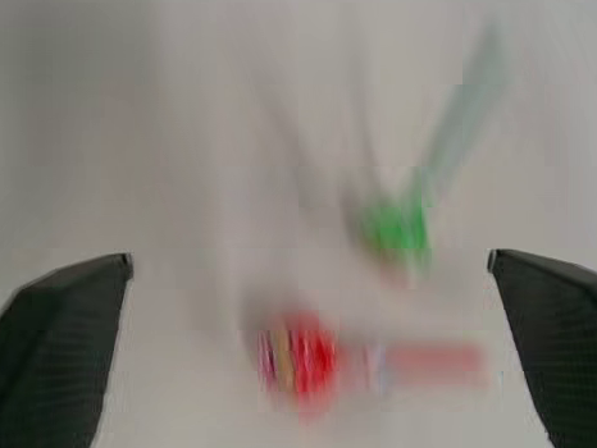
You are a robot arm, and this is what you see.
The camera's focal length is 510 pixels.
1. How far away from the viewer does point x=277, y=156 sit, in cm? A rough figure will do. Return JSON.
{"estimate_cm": 19}
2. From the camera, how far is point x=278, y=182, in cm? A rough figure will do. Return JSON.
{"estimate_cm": 18}
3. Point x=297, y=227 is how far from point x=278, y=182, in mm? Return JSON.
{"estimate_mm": 19}
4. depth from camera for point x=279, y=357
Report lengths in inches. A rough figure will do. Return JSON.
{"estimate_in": 6}
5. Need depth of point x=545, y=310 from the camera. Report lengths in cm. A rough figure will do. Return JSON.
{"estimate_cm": 8}
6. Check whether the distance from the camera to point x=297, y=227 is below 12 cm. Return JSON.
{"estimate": false}
